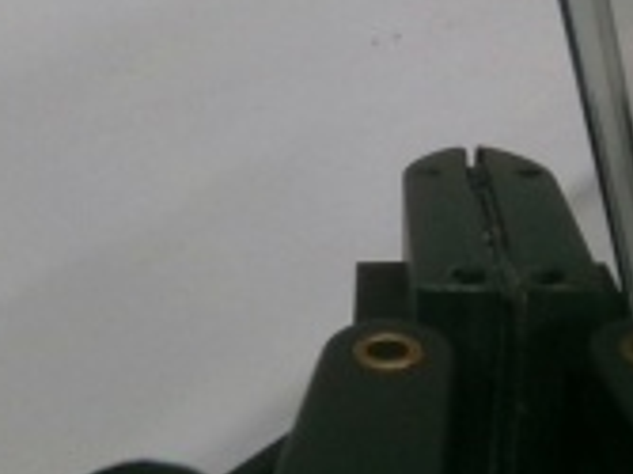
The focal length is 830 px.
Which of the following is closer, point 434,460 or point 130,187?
point 434,460

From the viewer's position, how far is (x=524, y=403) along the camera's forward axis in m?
0.077

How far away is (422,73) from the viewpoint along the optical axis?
0.636 ft

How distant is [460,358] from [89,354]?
0.304ft

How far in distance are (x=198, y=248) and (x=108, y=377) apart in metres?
0.030

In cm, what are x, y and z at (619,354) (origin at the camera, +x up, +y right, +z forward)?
(-1.0, 2.6, 6.8)

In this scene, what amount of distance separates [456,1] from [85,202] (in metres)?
0.105

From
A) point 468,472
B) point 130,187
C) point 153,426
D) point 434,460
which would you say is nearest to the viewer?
point 434,460

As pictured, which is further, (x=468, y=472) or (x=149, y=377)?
(x=149, y=377)

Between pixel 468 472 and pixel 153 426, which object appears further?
pixel 153 426

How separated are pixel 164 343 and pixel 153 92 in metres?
0.059

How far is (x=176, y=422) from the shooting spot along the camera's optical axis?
0.488 feet

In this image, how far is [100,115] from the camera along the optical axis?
0.180 meters

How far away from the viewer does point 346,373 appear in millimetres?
69

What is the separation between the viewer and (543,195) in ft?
0.311

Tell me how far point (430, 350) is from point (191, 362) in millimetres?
90

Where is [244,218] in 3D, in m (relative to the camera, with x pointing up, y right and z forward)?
(0.004, -0.014, 0.170)

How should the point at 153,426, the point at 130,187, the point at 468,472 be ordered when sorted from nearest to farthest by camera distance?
the point at 468,472, the point at 153,426, the point at 130,187

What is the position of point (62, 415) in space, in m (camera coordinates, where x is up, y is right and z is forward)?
(-0.030, -0.043, 0.148)

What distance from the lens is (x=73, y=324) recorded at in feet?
0.512

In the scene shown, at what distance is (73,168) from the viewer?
0.566ft

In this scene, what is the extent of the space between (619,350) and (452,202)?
3.2 cm

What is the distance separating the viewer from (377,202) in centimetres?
17.5
